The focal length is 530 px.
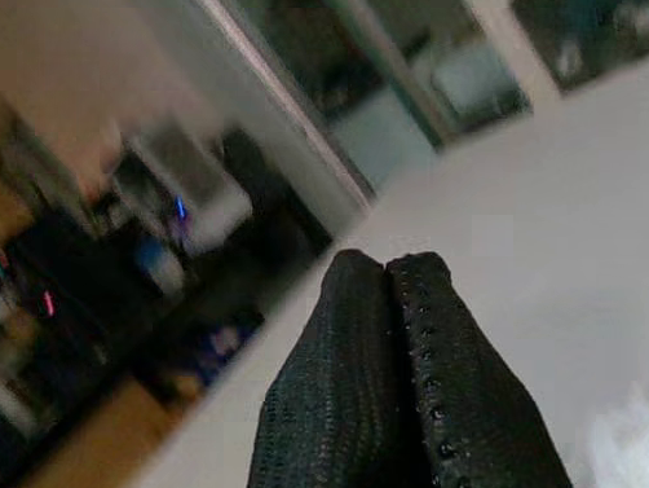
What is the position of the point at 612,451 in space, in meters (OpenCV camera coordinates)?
(0.121, 0.087, 0.216)

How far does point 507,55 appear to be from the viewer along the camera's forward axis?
1.01m

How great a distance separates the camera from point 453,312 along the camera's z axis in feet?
0.24

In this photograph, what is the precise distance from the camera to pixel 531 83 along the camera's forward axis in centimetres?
101.0

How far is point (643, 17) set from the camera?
34.72 inches

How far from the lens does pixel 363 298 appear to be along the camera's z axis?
0.08 meters

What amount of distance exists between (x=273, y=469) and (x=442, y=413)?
0.067 feet

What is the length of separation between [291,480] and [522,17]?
1087 mm

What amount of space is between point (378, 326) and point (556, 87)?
42.66 inches

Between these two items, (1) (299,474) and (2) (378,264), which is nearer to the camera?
(1) (299,474)

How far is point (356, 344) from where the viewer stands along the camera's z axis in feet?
0.22

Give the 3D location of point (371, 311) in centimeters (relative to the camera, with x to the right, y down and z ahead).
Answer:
(0.7, 1.0, 7.5)

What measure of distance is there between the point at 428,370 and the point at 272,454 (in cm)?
2.1

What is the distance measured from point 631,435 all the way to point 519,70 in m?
0.94

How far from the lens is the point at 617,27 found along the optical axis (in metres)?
0.91

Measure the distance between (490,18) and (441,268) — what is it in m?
1.04

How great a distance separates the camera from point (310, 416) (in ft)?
0.20

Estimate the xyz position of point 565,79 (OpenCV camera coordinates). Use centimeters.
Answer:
(47.7, -32.4, 100.1)

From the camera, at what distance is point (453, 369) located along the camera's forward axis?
0.06 metres
